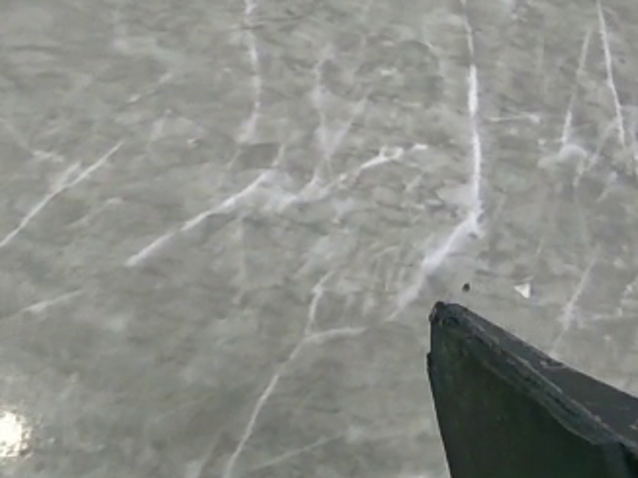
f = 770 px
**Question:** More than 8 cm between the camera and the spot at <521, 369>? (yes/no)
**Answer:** Yes

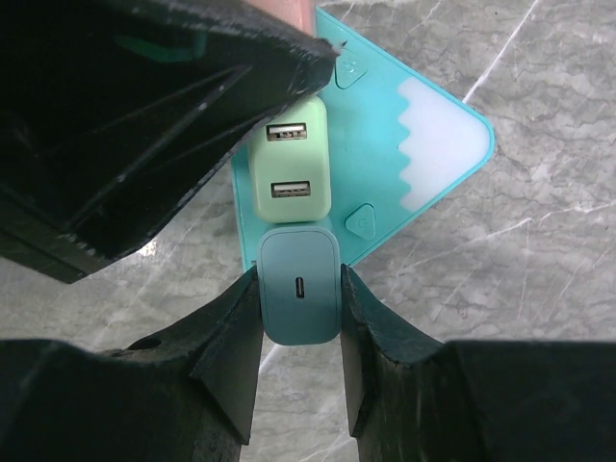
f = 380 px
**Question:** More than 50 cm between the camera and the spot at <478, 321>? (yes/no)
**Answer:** No

